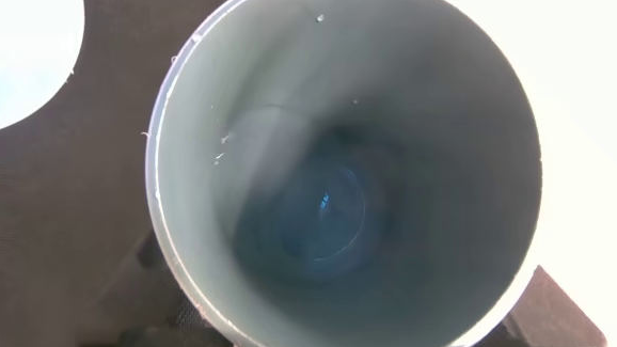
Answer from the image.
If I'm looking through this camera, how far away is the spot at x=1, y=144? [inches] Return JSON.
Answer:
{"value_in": 7}
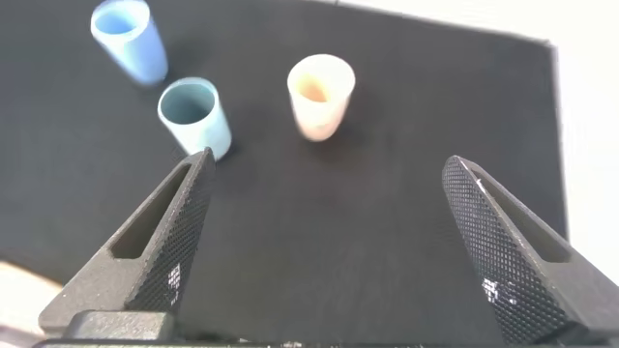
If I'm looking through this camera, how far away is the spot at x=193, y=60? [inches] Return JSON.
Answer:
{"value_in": 21}
